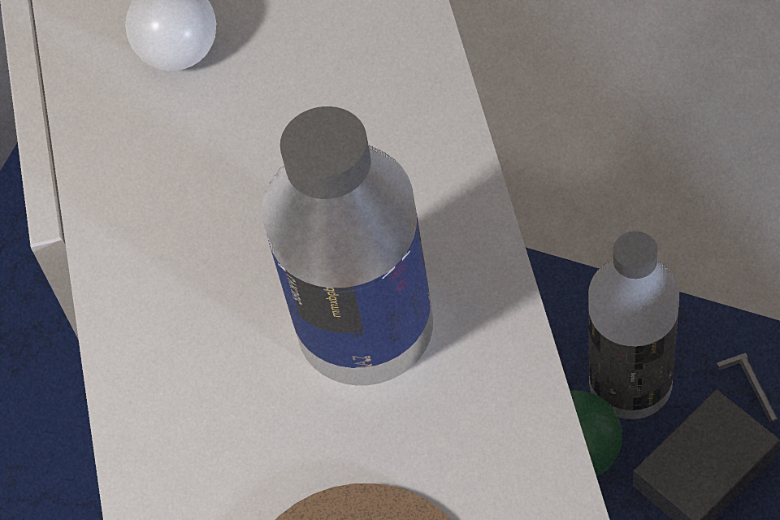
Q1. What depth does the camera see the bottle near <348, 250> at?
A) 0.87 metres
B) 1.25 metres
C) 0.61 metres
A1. C

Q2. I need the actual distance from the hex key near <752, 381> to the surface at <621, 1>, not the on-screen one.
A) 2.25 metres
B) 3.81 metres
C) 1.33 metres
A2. C

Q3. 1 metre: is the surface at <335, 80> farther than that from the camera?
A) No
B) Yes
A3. A

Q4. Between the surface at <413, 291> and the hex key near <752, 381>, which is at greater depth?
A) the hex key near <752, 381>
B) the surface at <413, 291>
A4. A

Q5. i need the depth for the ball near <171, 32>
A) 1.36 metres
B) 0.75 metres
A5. B

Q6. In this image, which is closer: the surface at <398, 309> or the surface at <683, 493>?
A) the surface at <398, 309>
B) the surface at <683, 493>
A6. A

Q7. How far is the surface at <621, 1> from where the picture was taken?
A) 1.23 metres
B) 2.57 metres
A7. B

